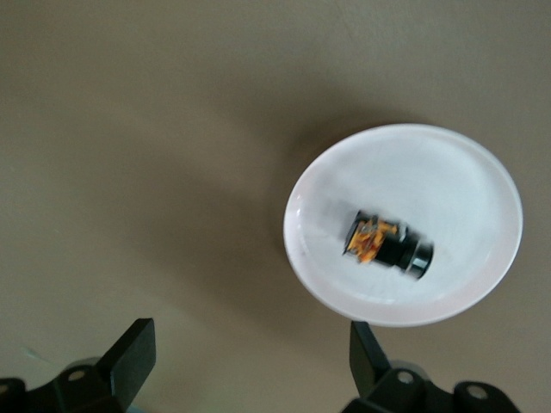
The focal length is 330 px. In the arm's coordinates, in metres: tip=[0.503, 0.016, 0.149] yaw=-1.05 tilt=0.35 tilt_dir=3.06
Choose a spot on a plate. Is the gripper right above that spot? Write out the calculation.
Plate: at (425, 176)
Going straight down, the gripper lands at: (296, 213)
Offset right in the picture ≈ 0.101 m
Offset up in the picture ≈ 0.038 m
Picture right, in the arm's axes = (cos(yaw), sin(yaw)) = (cos(-1.05), sin(-1.05)) = (0.498, -0.867)
Picture up, in the arm's axes = (-sin(yaw), cos(yaw)) = (0.867, 0.498)
Move = offset right × picture right + offset up × picture up = 0.101 × (0.498, -0.867) + 0.038 × (0.867, 0.498) = (0.083, -0.069) m
New position = tip + move = (0.503, 0.016) + (0.083, -0.069) = (0.586, -0.053) m
Length of the move = √(0.083² + (-0.069)²) = 0.108 m
Lined up (within 0.02 m)? 0.108 ≥ 0.02, so no
